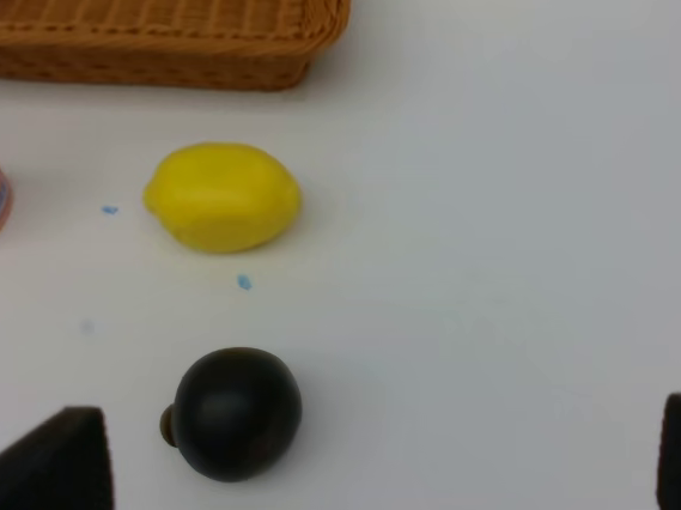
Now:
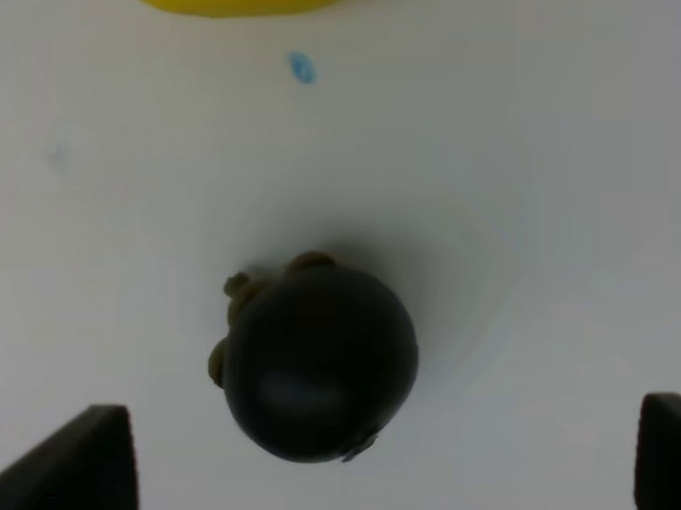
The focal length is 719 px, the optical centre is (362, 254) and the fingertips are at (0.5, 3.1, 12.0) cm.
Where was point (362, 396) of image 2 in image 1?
[262, 409]
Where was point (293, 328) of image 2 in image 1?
[220, 369]
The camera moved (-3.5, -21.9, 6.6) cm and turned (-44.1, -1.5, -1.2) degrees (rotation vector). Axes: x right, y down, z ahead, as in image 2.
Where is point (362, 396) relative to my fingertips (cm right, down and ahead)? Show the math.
Match in image 1: (262, 409)
Lens distortion: small
Without the rotation = (262, 409) rotated by (44.1, 1.5, 1.2) degrees = (271, -196)
Shift in y = -196 - 396 = -592 px
Pixels from centre = -196 - 254 = -450 px
Depth = (focal length · move down - pixels from centre · move ahead) / shift = (719 · (-21.9) - (-450) · 6.6) / (-592) = (-15746.1 - (-2970)) / (-592) = -12776.1 / (-592) = 21.6 cm
Right of the camera = (x - centre x) · depth / focal length = (362 - 362) · 21.6 / 719 = 0.0 cm
Down from the camera = (y - centre y) · depth / focal length = (396 - 254) · 21.6 / 719 = 4.3 cm
From the fingertips = (right, down, depth) - fingertips = (0.0, 4.3, 21.6) - (0.5, 3.1, 12.0) = (-0.5, 1.2, 9.6) cm
Would closing now pinch that exact spot? no
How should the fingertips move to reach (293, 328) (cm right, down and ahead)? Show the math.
Match in image 1: (220, 369)
Lens distortion: small
Without the rotation = (220, 369) rotated by (44.1, 1.5, 1.2) degrees = (217, -252)
Shift in y = -252 - 328 = -580 px
Pixels from centre = -252 - 254 = -506 px
Depth = (focal length · move down - pixels from centre · move ahead) / shift = (719 · (-21.9) - (-506) · 6.6) / (-580) = (-15746.1 - (-3339.6)) / (-580) = -12406.5 / (-580) = 21.4 cm
Right of the camera = (x - centre x) · depth / focal length = (293 - 362) · 21.4 / 719 = -2.1 cm
Down from the camera = (y - centre y) · depth / focal length = (328 - 254) · 21.4 / 719 = 2.2 cm
From the fingertips = (right, down, depth) - fingertips = (-2.1, 2.2, 21.4) - (0.5, 3.1, 12.0) = (-2.6, -0.9, 9.4) cm
Would closing now pinch that exact spot? no
